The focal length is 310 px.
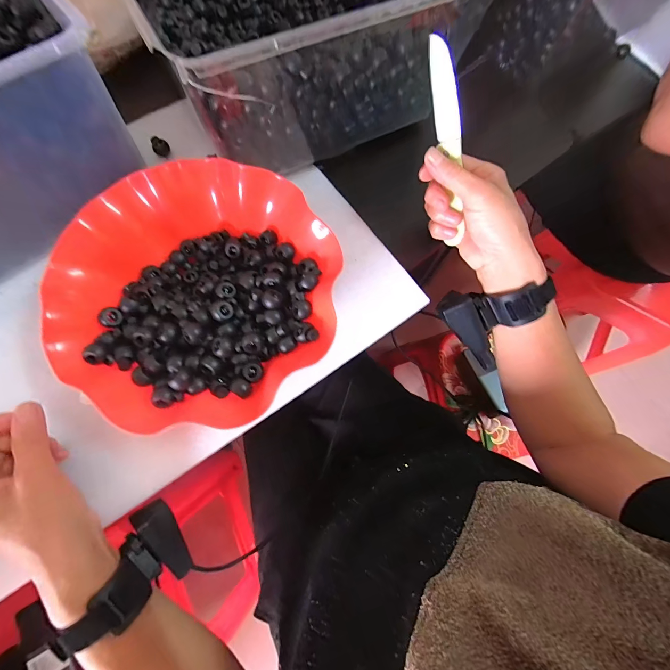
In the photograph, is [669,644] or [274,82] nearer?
[669,644]

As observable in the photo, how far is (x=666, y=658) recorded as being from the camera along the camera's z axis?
5.66 inches

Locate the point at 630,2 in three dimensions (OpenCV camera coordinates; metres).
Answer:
(0.466, -0.524, 0.490)

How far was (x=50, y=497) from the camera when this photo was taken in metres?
0.223

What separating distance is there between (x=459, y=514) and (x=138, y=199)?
380 mm

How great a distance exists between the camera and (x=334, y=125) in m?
0.313

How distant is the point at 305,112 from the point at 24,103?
0.215 metres

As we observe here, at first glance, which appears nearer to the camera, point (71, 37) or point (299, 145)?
point (71, 37)

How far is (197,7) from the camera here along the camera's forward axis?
1.099 feet

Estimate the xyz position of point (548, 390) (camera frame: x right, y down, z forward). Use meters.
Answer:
(0.208, 0.054, 0.303)

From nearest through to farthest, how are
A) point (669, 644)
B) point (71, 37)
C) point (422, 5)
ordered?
point (669, 644) < point (71, 37) < point (422, 5)

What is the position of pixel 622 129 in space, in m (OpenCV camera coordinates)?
(0.448, -0.320, 0.484)

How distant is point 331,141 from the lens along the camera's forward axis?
331 millimetres

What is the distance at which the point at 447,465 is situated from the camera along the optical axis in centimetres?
31.5

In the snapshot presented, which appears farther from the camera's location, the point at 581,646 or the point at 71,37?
the point at 71,37

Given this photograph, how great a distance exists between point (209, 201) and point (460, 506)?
0.346 meters

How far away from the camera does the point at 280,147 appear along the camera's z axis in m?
0.303

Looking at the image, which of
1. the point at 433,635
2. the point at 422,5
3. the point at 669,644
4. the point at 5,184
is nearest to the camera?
the point at 669,644

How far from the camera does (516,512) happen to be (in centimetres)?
23.1

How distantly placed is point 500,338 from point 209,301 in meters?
0.288

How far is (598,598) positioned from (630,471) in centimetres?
11.8

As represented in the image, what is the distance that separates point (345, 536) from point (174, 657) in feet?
0.514

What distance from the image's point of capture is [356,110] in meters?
0.312
